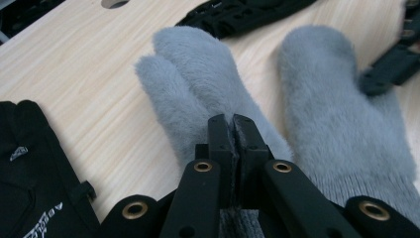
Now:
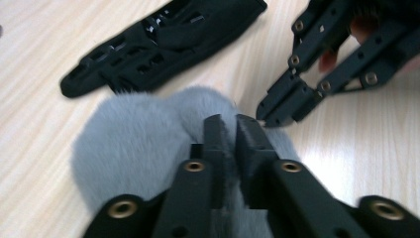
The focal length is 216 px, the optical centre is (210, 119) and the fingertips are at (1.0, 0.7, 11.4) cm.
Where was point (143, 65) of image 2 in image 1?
[237, 15]
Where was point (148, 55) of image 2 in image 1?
[240, 9]
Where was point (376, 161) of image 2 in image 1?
out of view
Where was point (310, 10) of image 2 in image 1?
out of view
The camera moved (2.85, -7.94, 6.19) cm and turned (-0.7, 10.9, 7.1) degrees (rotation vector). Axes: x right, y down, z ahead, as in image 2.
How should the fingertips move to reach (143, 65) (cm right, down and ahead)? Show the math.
Same point in image 1: (237, 15)
Lens distortion: small
Corrected for the turn = (237, 15) rotated by (0.7, -10.9, -7.1) degrees = (183, 12)
Parallax in y = 12 − 65 = -53 px
Pixels from centre = 12 − 119 = -107 px
Depth = (focal length × move down − pixels from centre × move ahead) ÷ parallax = (216 × (-7.94) − (-107) × 6.19) ÷ (-53) = (-1715.04 − (-662.33)) ÷ (-53) = -1052.71 ÷ (-53) = 19.9 cm
Right of the camera = (x − centre x) × depth ÷ focal length = (143 − 210) × 19.9 ÷ 216 = -6.2 cm
Down from the camera = (y − centre y) × depth ÷ focal length = (65 − 119) × 19.9 ÷ 216 = -5.0 cm
From the fingertips = (right, down, depth) − fingertips = (-6.2, -5.0, 19.9) − (1.0, 0.7, 11.4) = (-7.2, -5.7, 8.5) cm
If I closed now, would that point be between the fingertips? no
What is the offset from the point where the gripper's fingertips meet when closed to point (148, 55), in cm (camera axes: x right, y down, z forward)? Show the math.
Same point in image 1: (240, 9)
Lens distortion: small
Corrected for the turn = (240, 9) rotated by (0.7, -10.9, -7.1) degrees = (185, 6)
Parallax in y = 6 − 55 = -49 px
Pixels from centre = 6 − 119 = -113 px
Depth = (focal length × move down − pixels from centre × move ahead) ÷ parallax = (216 × (-7.94) − (-113) × 6.19) ÷ (-49) = (-1715.04 − (-699.47)) ÷ (-49) = -1015.57 ÷ (-49) = 20.7 cm
Right of the camera = (x − centre x) × depth ÷ focal length = (148 − 210) × 20.7 ÷ 216 = -5.9 cm
Down from the camera = (y − centre y) × depth ÷ focal length = (55 − 119) × 20.7 ÷ 216 = -6.1 cm
From the fingertips = (right, down, depth) − fingertips = (-5.9, -6.1, 20.7) − (1.0, 0.7, 11.4) = (-6.9, -6.8, 9.3) cm
If I closed now, would that point be between the fingertips? no
